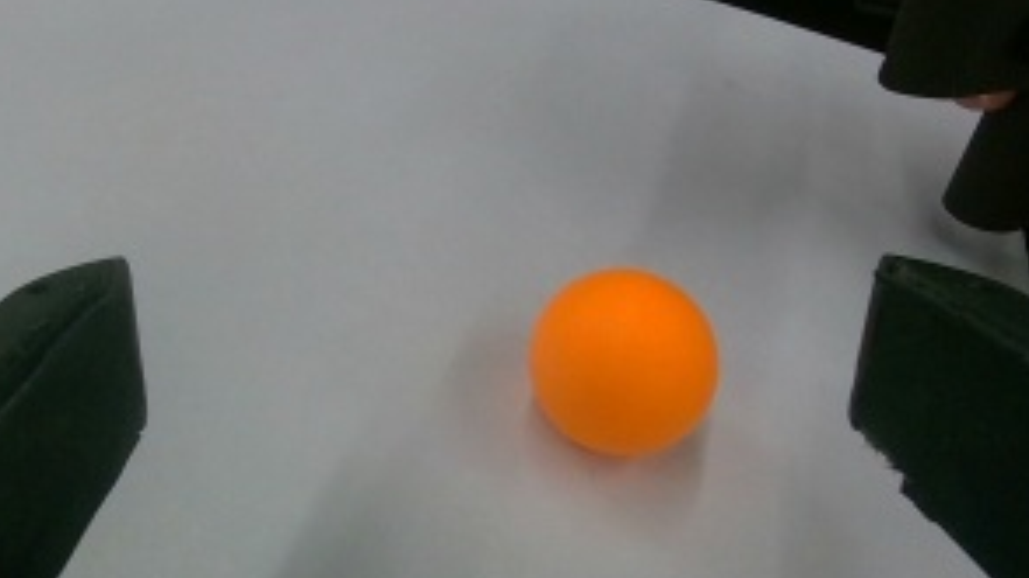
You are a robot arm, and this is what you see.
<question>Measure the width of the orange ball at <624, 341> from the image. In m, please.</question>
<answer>0.04</answer>
